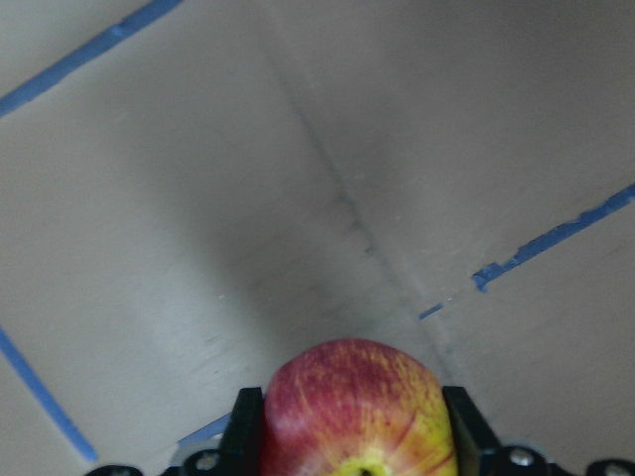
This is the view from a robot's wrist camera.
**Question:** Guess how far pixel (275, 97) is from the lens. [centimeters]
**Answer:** Approximately 26.9 centimeters.

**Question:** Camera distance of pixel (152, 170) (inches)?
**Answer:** Pixel (152, 170) sits about 10.8 inches away.

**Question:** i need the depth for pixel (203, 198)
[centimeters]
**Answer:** The camera is 27.9 centimeters from pixel (203, 198).

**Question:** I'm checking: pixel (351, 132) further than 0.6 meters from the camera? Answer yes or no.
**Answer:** no

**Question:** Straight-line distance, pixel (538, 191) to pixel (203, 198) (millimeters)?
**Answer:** Somewhere around 207 millimeters.

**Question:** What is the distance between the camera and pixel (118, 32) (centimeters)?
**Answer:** The depth is 25.9 centimeters.

